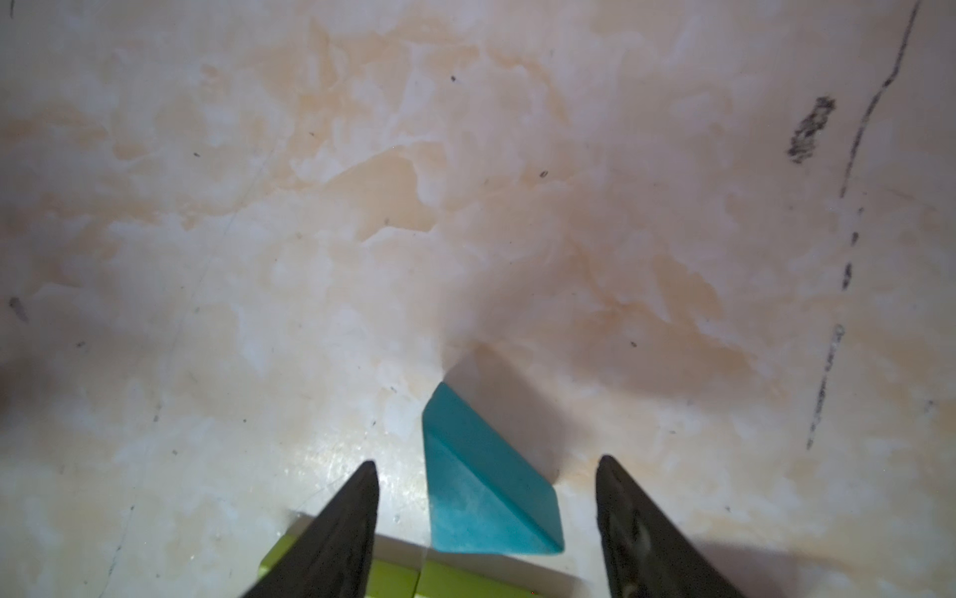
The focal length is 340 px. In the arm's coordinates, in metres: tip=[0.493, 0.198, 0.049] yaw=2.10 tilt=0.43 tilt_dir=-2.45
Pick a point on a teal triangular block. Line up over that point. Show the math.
Teal triangular block: at (493, 503)
Where the gripper would land: (482, 475)
Offset right in the picture ≈ 0.004 m
Offset up in the picture ≈ -0.008 m
Picture right, in the arm's axes = (cos(yaw), sin(yaw)) = (cos(2.10), sin(2.10)) = (-0.505, 0.863)
Picture up, in the arm's axes = (-sin(yaw), cos(yaw)) = (-0.863, -0.505)
Move = offset right * picture right + offset up * picture up = 0.004 * (-0.505, 0.863) + (-0.008) * (-0.863, -0.505) = (0.005, 0.007) m
Goal = tip + move = (0.493, 0.198) + (0.005, 0.007) = (0.498, 0.205) m
Distance to move = sqrt(0.005^2 + 0.007^2) = 0.009 m
Already lined up (within 0.02 m)? 0.009 < 0.02, so yes
